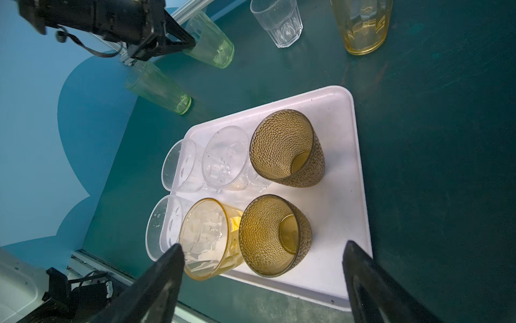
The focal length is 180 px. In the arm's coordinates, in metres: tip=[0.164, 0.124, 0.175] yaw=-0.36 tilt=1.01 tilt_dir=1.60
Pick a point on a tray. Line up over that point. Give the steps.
Tray: at (332, 202)
Where the gripper would land: (328, 250)
Gap right in the picture ≈ 0.013 m
Gap up in the picture ≈ 0.053 m
Picture right, in the arm's axes = (cos(yaw), sin(yaw)) = (cos(-0.36), sin(-0.36)) = (0.936, -0.352)
Picture up, in the arm's axes = (-sin(yaw), cos(yaw)) = (0.352, 0.936)
Move = gap right × picture right + gap up × picture up = 0.013 × (0.936, -0.352) + 0.053 × (0.352, 0.936) = (0.031, 0.045) m
Goal = tip + move = (0.164, 0.124) + (0.031, 0.045) = (0.195, 0.169) m
Length of the move = √(0.031² + 0.045²) = 0.055 m
Lined up to begin with (within 0.02 m)? 0.055 ≥ 0.02, so no
